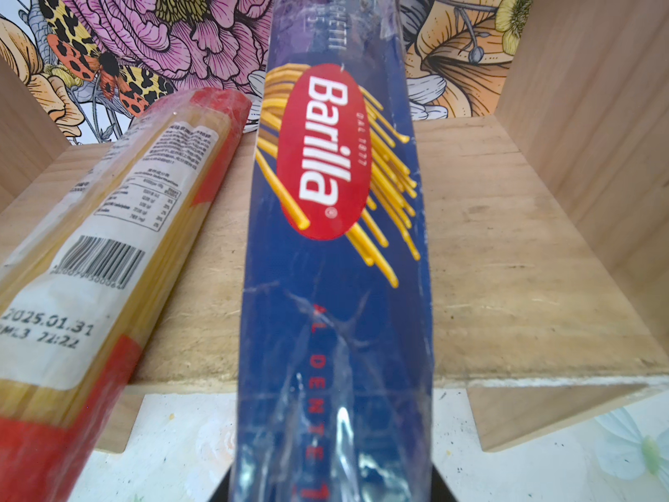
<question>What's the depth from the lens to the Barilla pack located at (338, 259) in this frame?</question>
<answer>approx. 7.3 cm</answer>
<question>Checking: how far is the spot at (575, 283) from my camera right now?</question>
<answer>approx. 13.5 cm</answer>
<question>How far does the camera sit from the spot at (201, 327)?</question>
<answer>approx. 13.3 cm</answer>
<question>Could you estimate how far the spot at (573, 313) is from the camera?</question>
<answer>approx. 12.5 cm</answer>
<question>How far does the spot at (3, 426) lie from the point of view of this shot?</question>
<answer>approx. 8.1 cm</answer>
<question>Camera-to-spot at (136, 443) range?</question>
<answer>approx. 29.1 cm</answer>
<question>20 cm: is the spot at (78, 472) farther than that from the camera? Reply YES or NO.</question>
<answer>NO</answer>
